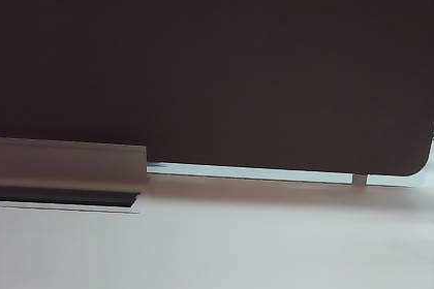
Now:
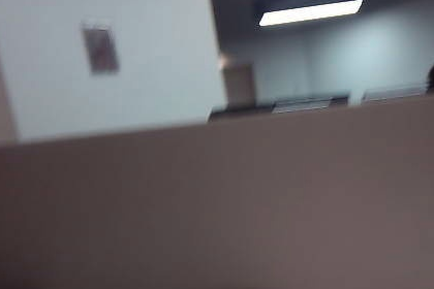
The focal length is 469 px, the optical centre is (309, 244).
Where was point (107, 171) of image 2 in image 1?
out of view
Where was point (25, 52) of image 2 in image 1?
out of view
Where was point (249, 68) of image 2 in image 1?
out of view
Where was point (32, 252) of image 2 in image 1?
out of view
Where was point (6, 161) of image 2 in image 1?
out of view
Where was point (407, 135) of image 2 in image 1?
out of view
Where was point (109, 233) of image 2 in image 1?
out of view
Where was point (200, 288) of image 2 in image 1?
[76, 126]
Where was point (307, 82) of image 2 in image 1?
out of view
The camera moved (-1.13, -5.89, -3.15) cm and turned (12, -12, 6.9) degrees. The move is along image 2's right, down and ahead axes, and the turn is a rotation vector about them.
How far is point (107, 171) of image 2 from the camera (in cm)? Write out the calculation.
Same point in image 1: out of view, so can't triangulate
Depth by eye ≈ 73.7 cm
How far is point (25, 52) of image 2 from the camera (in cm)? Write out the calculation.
Same point in image 1: out of view, so can't triangulate
Depth by eye ≈ 198.0 cm
